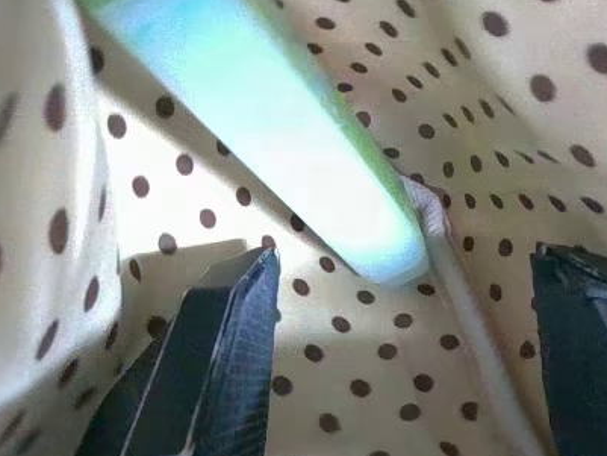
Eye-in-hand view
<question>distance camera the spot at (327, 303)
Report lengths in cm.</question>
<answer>11 cm</answer>
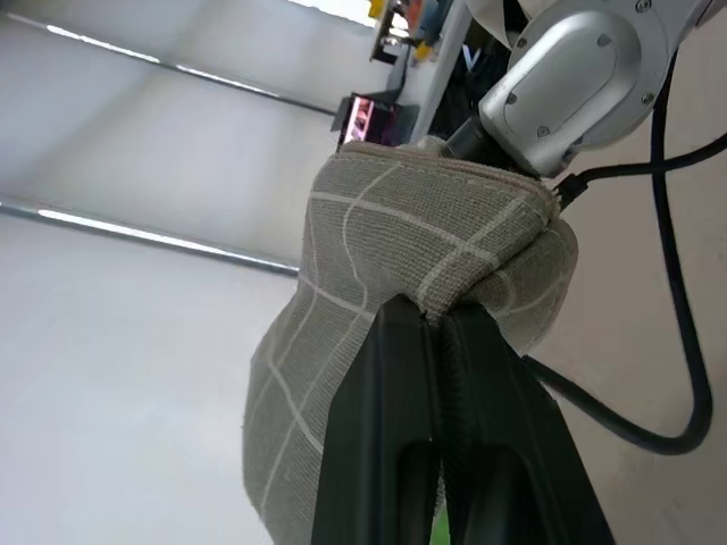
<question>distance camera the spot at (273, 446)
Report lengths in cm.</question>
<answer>12 cm</answer>
